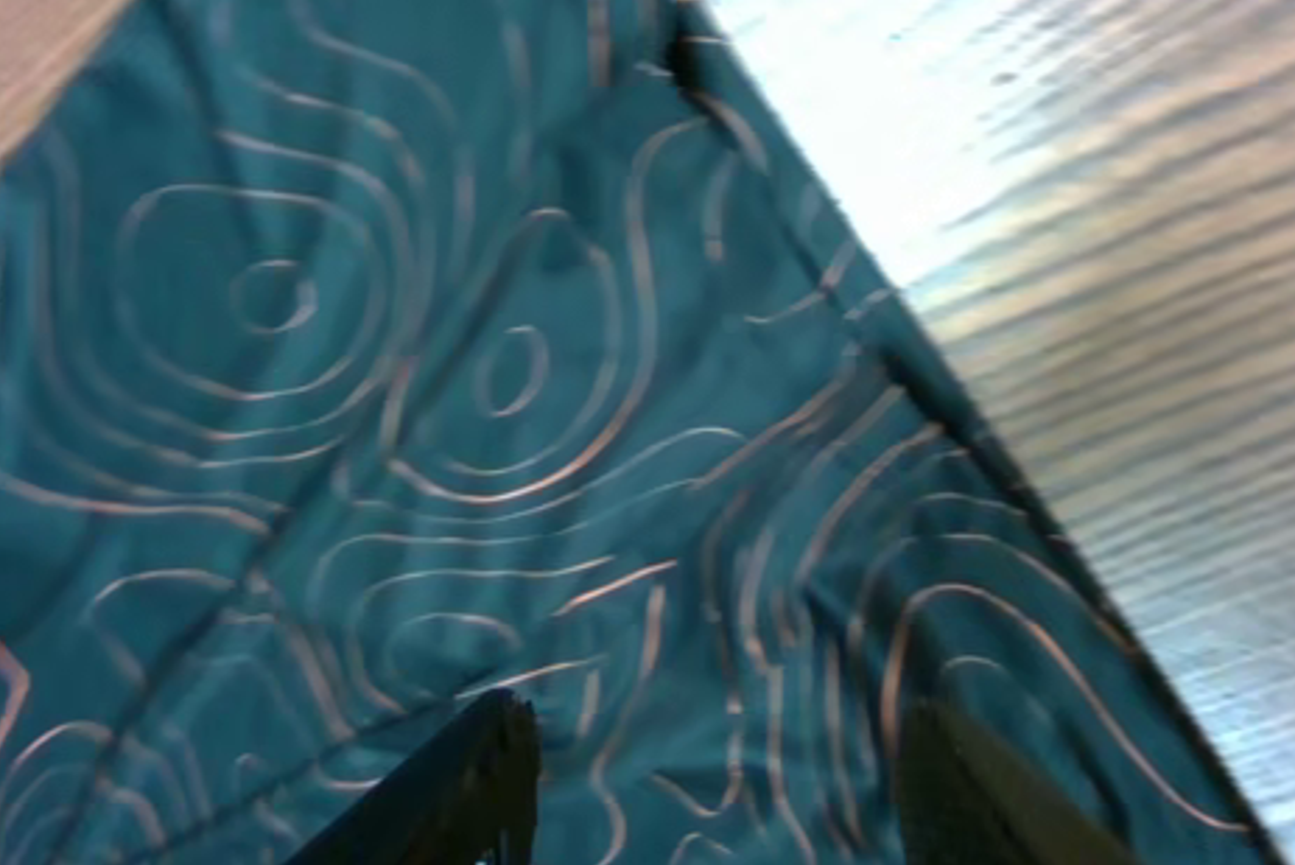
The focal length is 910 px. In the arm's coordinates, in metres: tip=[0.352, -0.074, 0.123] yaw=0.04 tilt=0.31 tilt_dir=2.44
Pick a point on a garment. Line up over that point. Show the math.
Garment: pixel (401, 396)
Spot straight below the gripper: (840, 435)
Error right in the picture ≈ -0.121 m
Error up in the picture ≈ 0.003 m
Picture right, in the arm's axes = (cos(yaw), sin(yaw)) = (cos(0.04), sin(0.04)) = (0.999, 0.040)
Picture up, in the arm's axes = (-sin(yaw), cos(yaw)) = (-0.040, 0.999)
Move = error right × picture right + error up × picture up = -0.121 × (0.999, 0.040) + 0.003 × (-0.040, 0.999) = (-0.121, -0.002) m
Goal = tip + move = (0.352, -0.074) + (-0.121, -0.002) = (0.231, -0.076) m
Distance to move = √((-0.121)² + (-0.002)²) = 0.121 m
Already lined up (within 0.02 m)? 0.121 ≥ 0.02, so no
